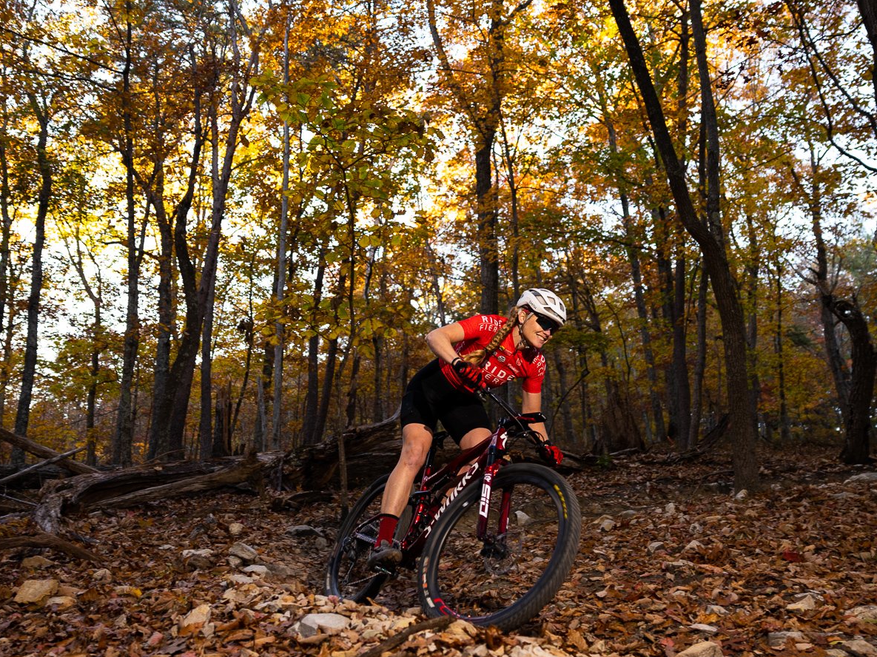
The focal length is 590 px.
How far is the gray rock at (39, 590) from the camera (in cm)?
415.6
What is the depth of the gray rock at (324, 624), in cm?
344.7
